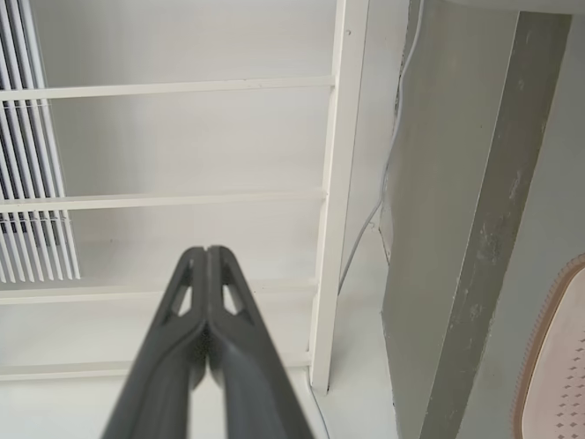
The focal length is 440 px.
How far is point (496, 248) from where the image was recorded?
751mm

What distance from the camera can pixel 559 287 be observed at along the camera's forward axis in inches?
18.88

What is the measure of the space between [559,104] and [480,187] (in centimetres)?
14.1

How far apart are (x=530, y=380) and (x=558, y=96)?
0.373 m

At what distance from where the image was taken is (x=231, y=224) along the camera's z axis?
3.469 feet

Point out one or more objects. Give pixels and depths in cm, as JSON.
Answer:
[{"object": "laundry basket", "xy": [567, 367], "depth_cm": 52.3}]

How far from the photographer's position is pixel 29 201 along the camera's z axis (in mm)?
706

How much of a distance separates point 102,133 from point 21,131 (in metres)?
0.236

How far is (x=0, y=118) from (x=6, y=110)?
0.77 inches

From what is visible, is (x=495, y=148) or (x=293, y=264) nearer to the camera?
(x=495, y=148)

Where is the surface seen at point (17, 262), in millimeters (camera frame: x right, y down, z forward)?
(-545, 87, 774)

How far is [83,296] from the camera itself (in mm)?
784

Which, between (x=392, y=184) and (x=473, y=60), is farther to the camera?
(x=392, y=184)

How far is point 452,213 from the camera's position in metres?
0.784

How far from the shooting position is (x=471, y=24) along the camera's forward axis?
707mm

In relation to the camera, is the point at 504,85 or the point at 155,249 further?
the point at 155,249

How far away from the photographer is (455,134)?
765 mm

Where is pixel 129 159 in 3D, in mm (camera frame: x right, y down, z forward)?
(-372, -139, 953)
